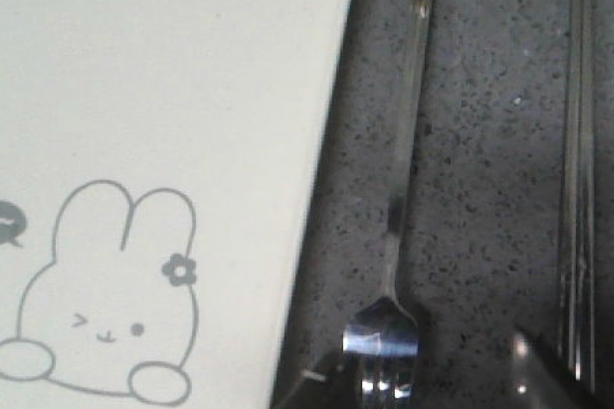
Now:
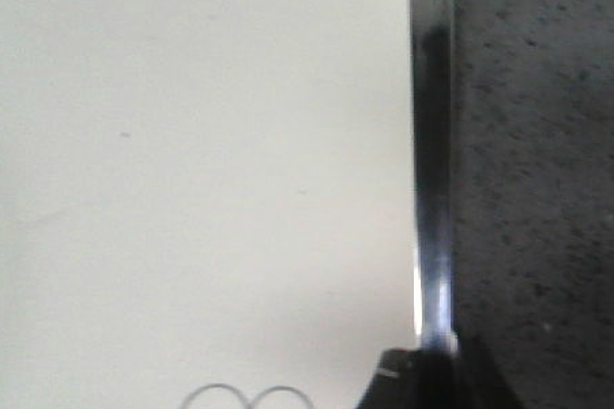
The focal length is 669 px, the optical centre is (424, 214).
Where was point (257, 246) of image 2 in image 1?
[163, 57]
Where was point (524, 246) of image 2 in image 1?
[419, 88]
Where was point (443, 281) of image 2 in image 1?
moved
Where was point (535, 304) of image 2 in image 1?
[422, 141]
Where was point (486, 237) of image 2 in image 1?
[384, 77]
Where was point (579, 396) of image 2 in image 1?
[452, 227]
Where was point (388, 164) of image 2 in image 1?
out of view
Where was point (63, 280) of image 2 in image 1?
out of view
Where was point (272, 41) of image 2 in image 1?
out of view
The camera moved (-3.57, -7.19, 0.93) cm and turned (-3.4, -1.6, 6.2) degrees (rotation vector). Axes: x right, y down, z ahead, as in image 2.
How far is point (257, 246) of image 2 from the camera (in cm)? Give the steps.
In image 1: (163, 57)
Lens distortion: small
Without the rotation = (163, 57) rotated by (3.4, 1.6, -6.2) degrees = (163, 45)
Shift in y = 45 - 246 = -201 px
Pixels from centre = 45 - 214 = -169 px
Depth = (focal length × move down - pixels from centre × move ahead) / shift = (669 × (-7.19) - (-169) × 0.93) / (-201) = (-4810.11 - (-157.17)) / (-201) = -4652.94 / (-201) = 23.1 cm
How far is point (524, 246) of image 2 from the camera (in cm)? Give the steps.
In image 1: (419, 88)
Lens distortion: small
Without the rotation = (419, 88) rotated by (3.4, 1.6, -6.2) degrees = (422, 47)
Shift in y = 47 - 246 = -199 px
Pixels from centre = 47 - 214 = -167 px
Depth = (focal length × move down - pixels from centre × move ahead) / shift = (669 × (-7.19) - (-167) × 0.93) / (-199) = (-4810.11 - (-155.31)) / (-199) = -4654.8 / (-199) = 23.4 cm
